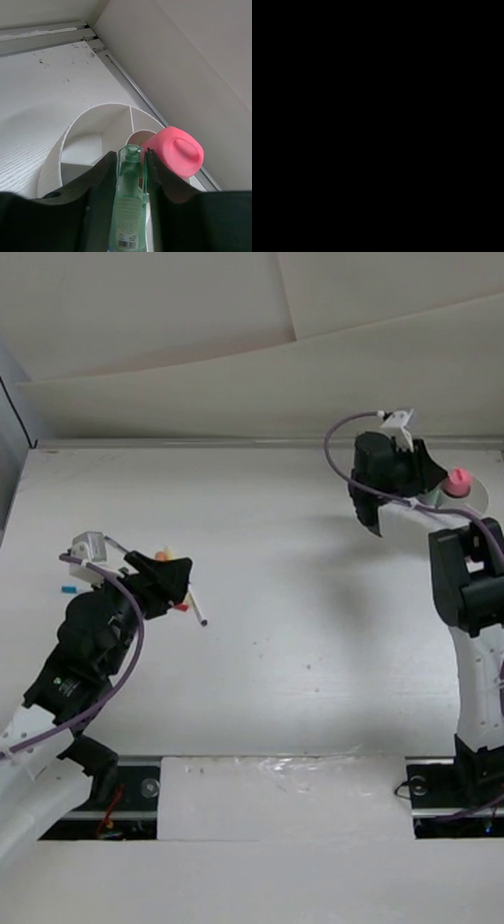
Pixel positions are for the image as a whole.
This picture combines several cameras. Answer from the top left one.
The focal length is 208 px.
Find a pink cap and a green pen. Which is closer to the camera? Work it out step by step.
Pink cap: at (177, 152), depth ≈ 15.1 cm
Green pen: at (129, 210), depth ≈ 12.5 cm
Depths: 12.5 < 15.1
Closer: green pen
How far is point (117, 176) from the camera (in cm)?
13.3
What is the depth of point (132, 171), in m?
0.13
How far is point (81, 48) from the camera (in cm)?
36.9
